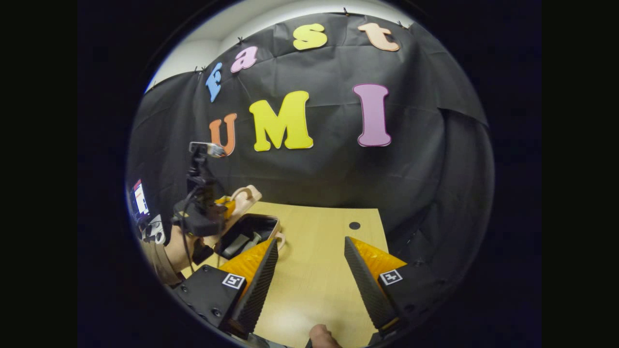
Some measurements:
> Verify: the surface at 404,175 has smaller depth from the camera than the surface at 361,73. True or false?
false
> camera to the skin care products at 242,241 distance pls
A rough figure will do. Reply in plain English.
Measured from the camera, the skin care products at 242,241 is 59 centimetres away.
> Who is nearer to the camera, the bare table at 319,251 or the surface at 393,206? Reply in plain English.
The nearer to the camera, of the bare table at 319,251 and the surface at 393,206, is the bare table at 319,251.
